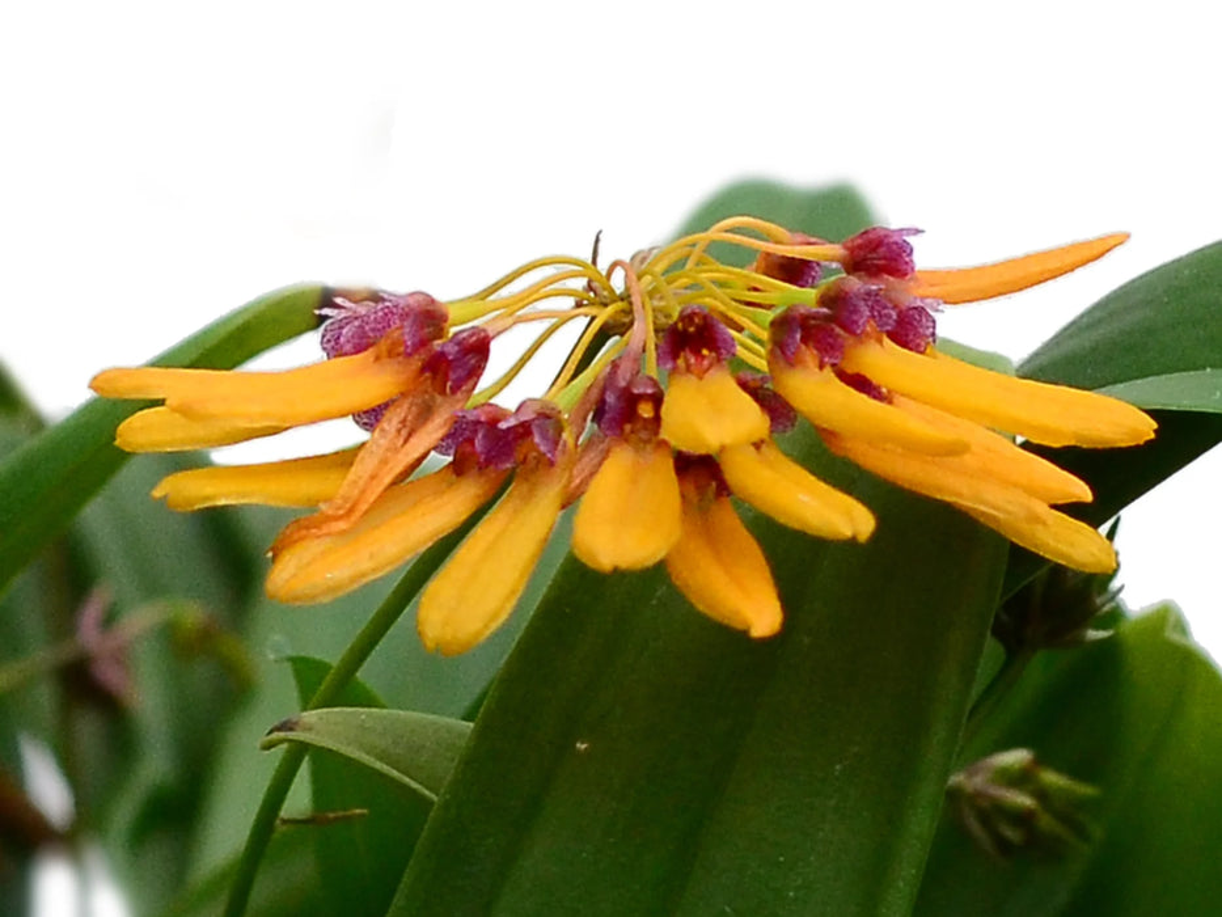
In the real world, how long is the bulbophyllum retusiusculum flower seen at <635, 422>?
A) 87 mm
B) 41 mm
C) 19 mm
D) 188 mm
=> B
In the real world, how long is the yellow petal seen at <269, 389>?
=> 13 mm
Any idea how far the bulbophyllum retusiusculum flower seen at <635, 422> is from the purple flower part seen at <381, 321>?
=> 12 mm
